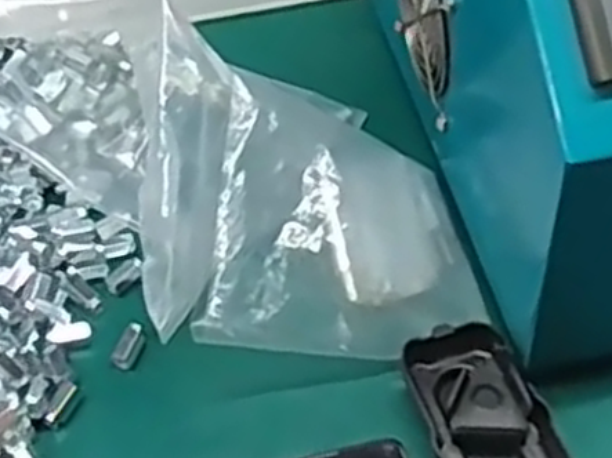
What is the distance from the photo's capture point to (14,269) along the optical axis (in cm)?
54.4

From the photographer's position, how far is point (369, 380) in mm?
515

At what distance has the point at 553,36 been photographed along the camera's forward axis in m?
0.382

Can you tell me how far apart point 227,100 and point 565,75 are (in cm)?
17.4

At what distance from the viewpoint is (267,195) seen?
0.493m

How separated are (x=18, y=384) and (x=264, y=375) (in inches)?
4.77

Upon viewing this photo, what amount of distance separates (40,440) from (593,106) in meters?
0.300

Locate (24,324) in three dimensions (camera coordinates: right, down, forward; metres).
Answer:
(-0.146, 0.049, 0.528)

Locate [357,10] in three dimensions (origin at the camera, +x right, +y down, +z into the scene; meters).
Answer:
(0.035, -0.149, 0.683)

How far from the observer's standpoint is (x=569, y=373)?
496 mm

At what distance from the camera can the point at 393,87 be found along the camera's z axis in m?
0.645

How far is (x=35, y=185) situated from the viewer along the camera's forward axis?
0.580m

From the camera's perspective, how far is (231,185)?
0.487m

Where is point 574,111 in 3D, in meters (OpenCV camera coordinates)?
(0.101, -0.045, 0.383)

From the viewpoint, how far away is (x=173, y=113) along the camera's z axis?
1.577 ft
